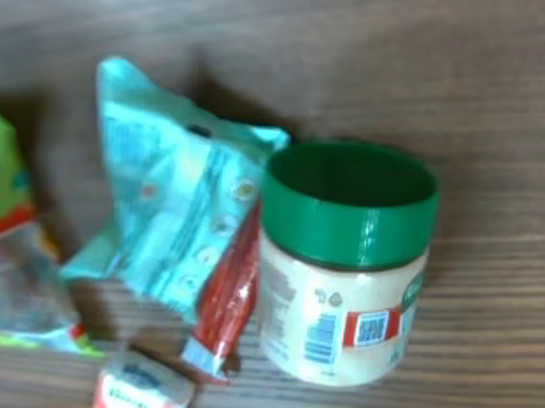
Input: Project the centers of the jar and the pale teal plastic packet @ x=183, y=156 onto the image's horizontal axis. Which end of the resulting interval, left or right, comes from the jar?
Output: right
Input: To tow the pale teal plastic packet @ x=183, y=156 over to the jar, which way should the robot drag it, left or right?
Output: right
